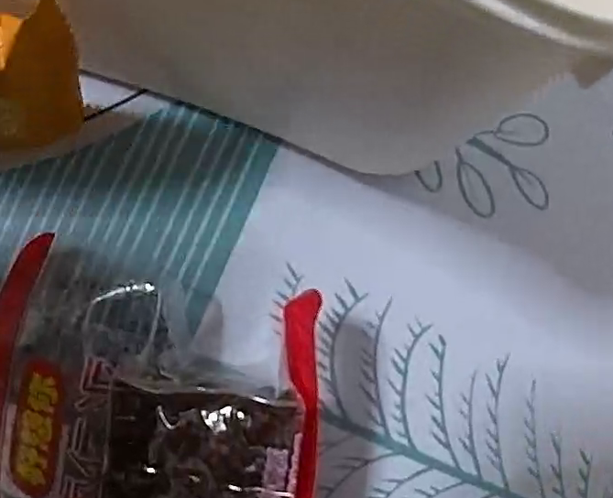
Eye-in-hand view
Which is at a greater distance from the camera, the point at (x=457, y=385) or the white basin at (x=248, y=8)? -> Looks like the point at (x=457, y=385).
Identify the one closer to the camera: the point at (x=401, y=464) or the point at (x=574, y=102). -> The nearer one is the point at (x=401, y=464).
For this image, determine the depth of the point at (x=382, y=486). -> Estimated at 12.9 centimeters.
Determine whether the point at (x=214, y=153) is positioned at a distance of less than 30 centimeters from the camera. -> Yes
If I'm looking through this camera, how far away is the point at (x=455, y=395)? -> About 13.5 centimeters from the camera.
